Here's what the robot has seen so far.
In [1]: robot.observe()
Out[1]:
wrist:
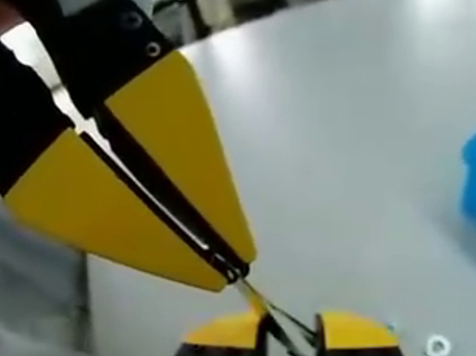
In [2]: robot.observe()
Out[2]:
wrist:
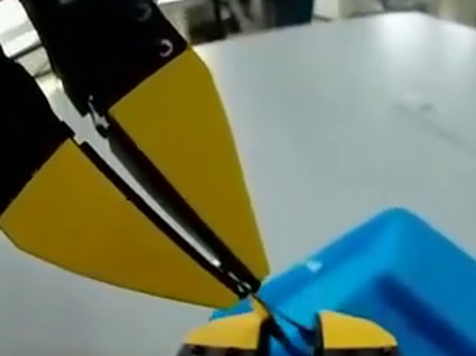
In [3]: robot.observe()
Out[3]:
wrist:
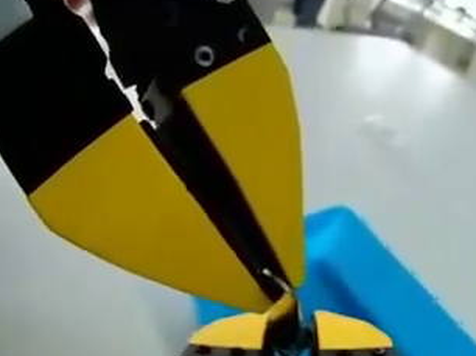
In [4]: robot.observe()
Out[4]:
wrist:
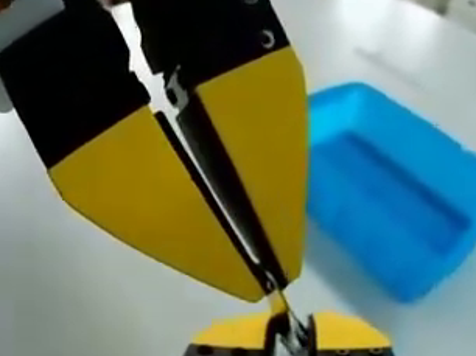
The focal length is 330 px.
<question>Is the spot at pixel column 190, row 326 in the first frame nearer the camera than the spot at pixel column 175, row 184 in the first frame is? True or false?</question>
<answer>false</answer>
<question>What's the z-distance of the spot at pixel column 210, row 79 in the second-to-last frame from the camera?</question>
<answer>Around 5.3 cm.</answer>
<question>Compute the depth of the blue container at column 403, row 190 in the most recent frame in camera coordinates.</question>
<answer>The blue container at column 403, row 190 in the most recent frame sits about 25.3 cm away.</answer>
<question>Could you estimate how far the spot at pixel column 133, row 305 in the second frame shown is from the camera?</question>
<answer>Approximately 20.6 cm.</answer>
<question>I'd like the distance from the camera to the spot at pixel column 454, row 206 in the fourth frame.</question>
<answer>Around 22.9 cm.</answer>
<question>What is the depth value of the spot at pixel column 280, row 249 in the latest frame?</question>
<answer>Roughly 6.8 cm from the viewpoint.</answer>
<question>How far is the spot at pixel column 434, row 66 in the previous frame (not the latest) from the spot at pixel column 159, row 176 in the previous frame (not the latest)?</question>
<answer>It's about 100.1 cm.</answer>
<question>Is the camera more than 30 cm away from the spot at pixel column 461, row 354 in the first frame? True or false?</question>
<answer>false</answer>
